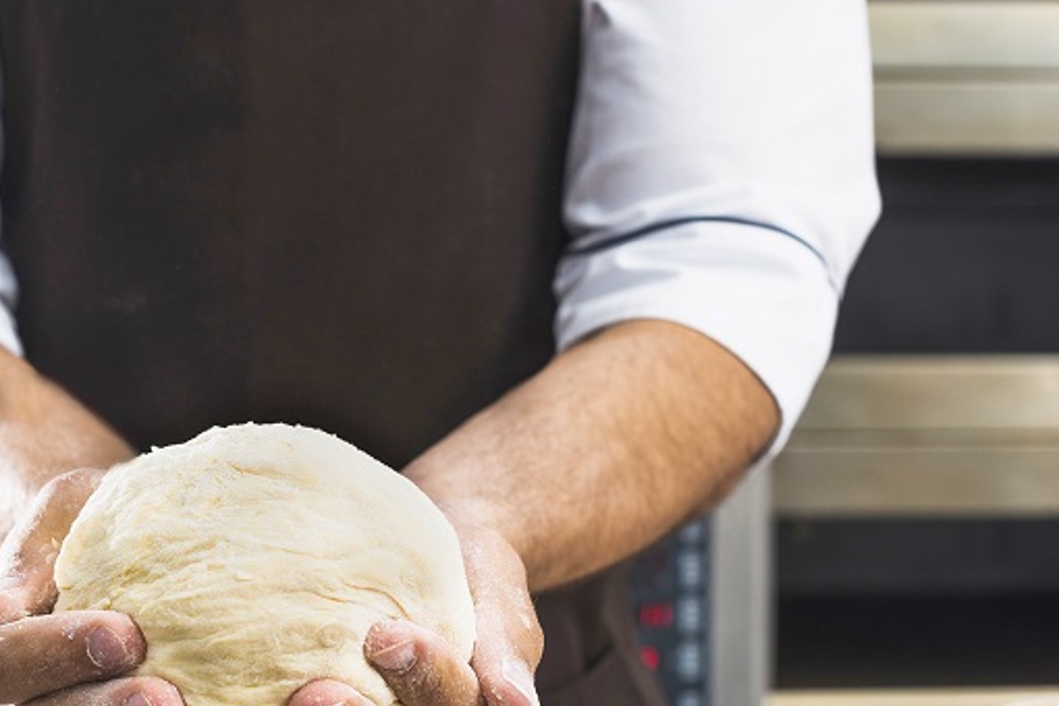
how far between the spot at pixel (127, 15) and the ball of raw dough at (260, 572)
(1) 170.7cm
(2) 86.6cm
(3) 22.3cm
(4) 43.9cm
4
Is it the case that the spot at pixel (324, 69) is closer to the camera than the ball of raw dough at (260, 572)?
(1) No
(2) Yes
1
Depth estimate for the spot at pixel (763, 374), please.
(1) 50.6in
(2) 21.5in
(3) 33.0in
1
